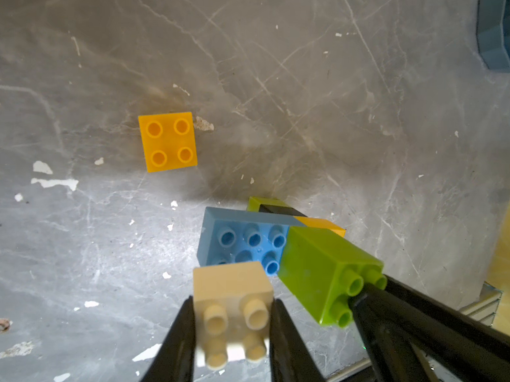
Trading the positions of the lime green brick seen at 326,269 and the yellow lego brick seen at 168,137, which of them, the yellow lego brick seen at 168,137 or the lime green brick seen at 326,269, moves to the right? The yellow lego brick
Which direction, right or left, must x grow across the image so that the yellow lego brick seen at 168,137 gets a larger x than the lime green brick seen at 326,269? Left
